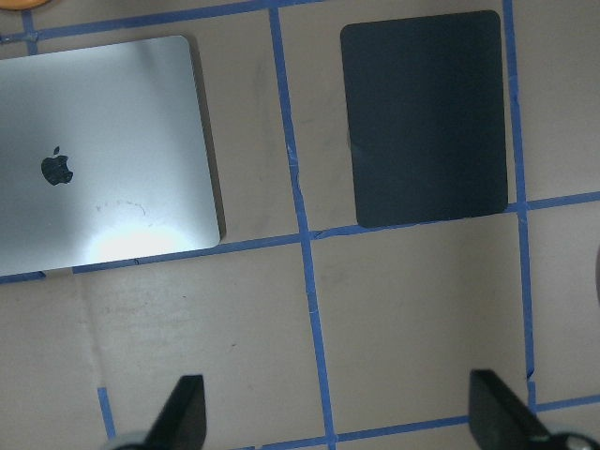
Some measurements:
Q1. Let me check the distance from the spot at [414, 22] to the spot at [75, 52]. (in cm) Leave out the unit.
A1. 33.8

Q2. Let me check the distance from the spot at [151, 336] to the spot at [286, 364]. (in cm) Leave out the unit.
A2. 15.2

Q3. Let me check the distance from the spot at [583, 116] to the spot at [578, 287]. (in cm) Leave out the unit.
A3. 18.7

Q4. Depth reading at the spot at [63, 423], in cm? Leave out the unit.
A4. 49.1

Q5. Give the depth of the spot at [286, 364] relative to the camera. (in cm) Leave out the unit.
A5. 48.9

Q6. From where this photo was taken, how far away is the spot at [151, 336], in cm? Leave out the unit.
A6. 47.9

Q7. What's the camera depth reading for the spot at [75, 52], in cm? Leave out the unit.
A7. 42.7

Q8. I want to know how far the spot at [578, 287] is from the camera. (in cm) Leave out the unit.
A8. 48.7

